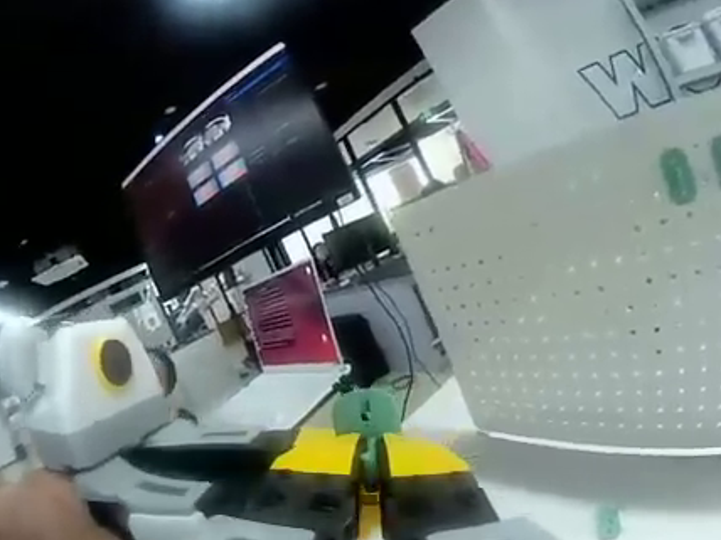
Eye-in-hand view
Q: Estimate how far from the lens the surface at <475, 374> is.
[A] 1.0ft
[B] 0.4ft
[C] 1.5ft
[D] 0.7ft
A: [C]
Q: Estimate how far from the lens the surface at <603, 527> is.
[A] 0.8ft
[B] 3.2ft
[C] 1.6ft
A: [A]
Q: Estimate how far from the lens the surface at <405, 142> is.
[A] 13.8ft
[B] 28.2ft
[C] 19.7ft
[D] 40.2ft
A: [A]
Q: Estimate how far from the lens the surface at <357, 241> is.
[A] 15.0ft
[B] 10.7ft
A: [B]
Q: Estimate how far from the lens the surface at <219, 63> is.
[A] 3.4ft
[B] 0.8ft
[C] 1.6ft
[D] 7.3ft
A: [D]
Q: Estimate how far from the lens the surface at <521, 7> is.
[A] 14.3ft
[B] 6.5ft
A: [B]
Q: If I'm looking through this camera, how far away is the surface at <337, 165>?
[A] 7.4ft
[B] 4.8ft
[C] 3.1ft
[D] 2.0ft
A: [D]
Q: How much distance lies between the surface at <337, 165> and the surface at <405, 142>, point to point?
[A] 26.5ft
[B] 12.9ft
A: [B]
